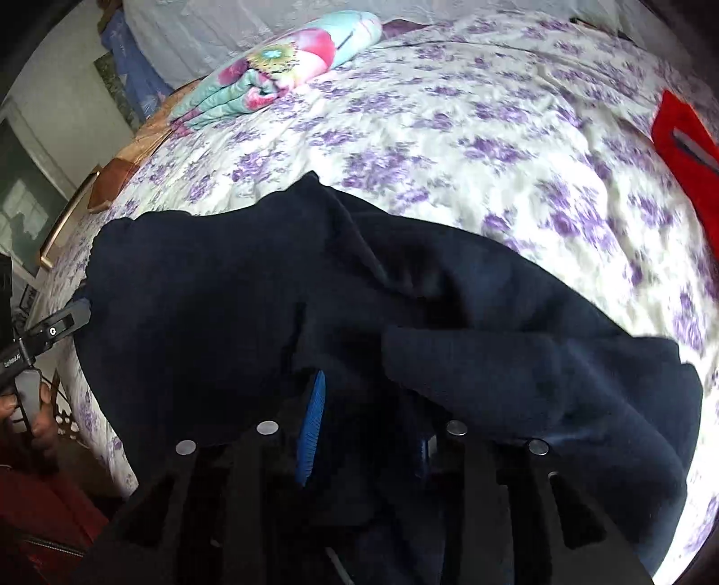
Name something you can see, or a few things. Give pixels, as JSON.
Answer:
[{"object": "folded quilt", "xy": [288, 68]}]

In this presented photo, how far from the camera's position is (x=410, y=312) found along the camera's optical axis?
126mm

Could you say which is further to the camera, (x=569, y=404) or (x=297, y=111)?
(x=297, y=111)

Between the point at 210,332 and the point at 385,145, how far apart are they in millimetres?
207

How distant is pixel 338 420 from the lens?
0.374ft

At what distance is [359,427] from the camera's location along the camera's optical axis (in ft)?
0.366

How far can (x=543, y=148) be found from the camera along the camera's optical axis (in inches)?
6.66

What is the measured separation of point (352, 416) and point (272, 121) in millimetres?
383

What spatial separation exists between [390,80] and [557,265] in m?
0.380

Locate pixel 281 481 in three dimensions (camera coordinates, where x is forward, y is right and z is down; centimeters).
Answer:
(6.2, -2.2, 4.7)

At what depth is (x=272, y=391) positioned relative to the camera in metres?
0.127

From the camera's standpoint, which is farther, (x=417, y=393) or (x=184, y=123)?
(x=184, y=123)

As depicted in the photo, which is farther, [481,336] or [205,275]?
[205,275]

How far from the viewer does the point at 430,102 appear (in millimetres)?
247

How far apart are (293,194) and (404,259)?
0.096 m

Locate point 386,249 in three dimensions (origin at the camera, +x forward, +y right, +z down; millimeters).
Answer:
(137, 12, -29)

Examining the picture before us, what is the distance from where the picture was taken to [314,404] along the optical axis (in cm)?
9.3

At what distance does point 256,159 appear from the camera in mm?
272
